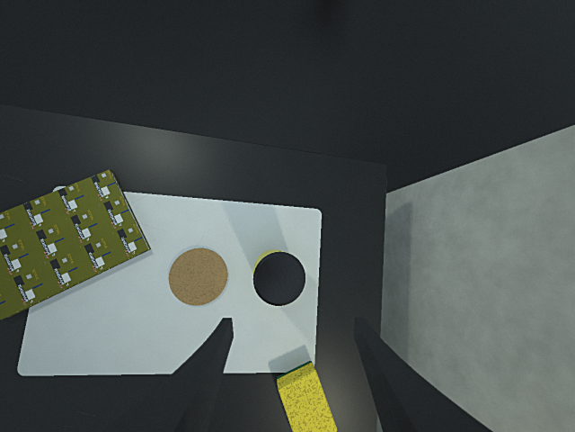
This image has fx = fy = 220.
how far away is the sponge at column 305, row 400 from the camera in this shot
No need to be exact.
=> It's 37 cm away.
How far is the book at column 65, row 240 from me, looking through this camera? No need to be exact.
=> Somewhere near 36 cm.
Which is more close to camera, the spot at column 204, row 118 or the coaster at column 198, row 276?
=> Pretty sure it's the coaster at column 198, row 276.
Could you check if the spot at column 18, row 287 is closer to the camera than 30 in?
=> Yes.
